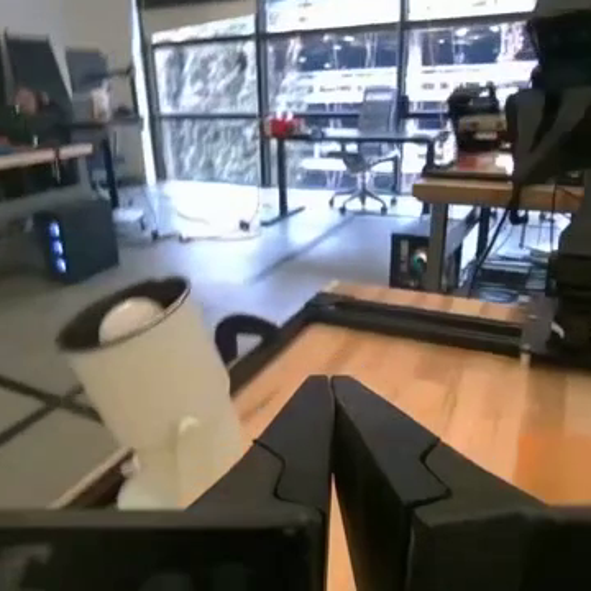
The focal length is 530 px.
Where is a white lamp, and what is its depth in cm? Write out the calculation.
Location: (135, 342)
Edge pixels: (103, 417), (226, 371)
Size in the image = sqrt((226 - 103)^2 + (417 - 371)^2) = 131 px
Physical size ≈ 9.8 cm
Depth = focal length * physical size / size in the image = 530 * 9.8 / 131 = 39.6 cm
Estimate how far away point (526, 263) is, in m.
2.820
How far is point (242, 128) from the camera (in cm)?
508.2
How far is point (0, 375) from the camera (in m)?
2.425
